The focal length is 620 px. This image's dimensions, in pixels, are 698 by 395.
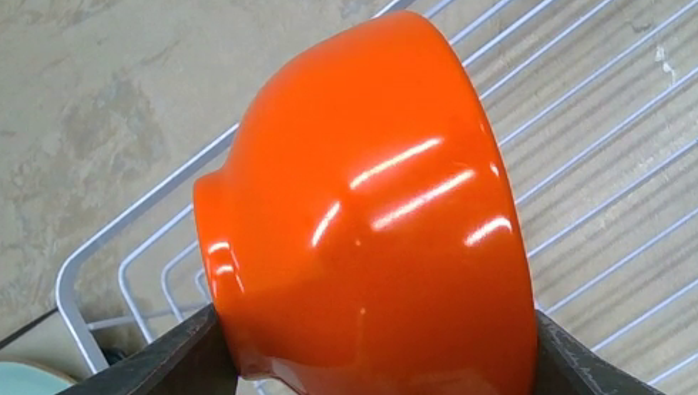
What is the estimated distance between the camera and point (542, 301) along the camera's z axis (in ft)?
1.16

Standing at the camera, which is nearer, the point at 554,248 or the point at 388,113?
the point at 388,113

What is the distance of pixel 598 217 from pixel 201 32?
301 millimetres

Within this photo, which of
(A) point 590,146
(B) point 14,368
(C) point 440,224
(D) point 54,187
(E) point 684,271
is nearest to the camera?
(C) point 440,224

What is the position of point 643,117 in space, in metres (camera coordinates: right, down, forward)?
(0.171, -0.046, 0.341)

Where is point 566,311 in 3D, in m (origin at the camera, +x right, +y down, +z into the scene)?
(0.127, 0.067, 0.347)

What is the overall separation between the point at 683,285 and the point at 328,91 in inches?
11.16

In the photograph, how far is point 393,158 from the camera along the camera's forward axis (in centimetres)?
11.4

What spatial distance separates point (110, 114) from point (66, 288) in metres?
0.18

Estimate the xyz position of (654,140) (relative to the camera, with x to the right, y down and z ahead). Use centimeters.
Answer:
(17.6, -3.3, 33.7)

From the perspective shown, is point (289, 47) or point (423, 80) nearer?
point (423, 80)

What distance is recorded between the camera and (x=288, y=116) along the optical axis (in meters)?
0.13

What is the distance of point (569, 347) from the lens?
10.8cm

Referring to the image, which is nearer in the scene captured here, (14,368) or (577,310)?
(577,310)

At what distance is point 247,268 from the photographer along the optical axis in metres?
0.12

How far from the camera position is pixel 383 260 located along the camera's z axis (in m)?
0.11

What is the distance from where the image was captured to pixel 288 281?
118 millimetres

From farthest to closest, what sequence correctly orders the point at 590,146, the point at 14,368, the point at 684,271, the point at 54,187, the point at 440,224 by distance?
the point at 54,187
the point at 14,368
the point at 590,146
the point at 684,271
the point at 440,224

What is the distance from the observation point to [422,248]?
0.362 ft

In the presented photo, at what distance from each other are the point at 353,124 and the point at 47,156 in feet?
1.44

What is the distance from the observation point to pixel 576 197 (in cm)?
35.0

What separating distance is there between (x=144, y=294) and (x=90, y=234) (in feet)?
0.21

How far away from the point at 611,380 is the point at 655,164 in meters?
0.28
